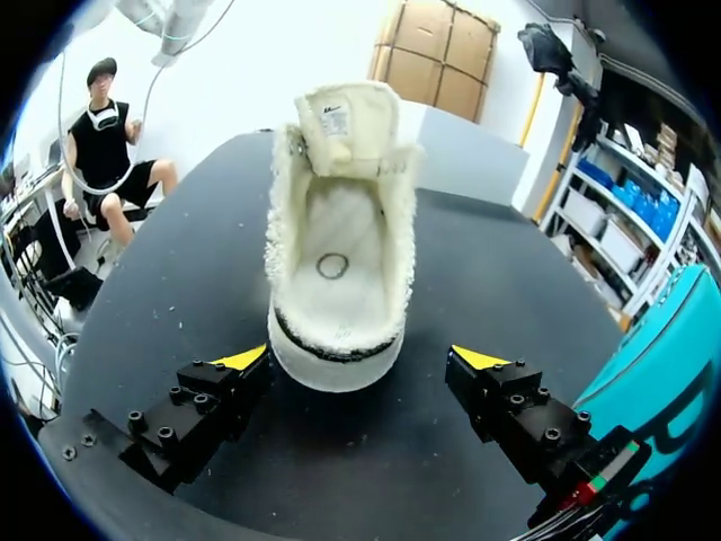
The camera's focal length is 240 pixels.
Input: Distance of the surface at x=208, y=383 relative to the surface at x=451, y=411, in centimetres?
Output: 12.4 cm
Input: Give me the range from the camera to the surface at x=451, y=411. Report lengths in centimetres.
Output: 11.2 cm
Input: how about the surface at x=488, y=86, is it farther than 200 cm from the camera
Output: no
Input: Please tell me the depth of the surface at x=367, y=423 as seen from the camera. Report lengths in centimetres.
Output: 10.3 cm
